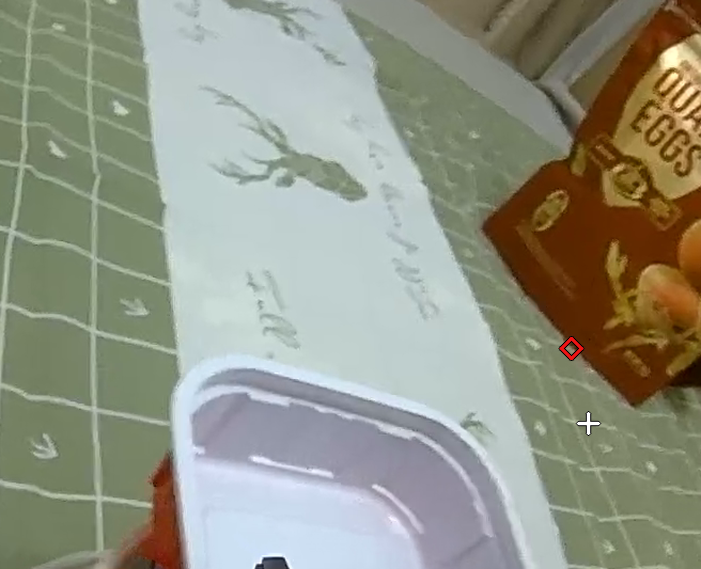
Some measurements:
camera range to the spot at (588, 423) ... 68.9 centimetres
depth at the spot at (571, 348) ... 77.1 centimetres
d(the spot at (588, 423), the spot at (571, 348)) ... 10.1 centimetres
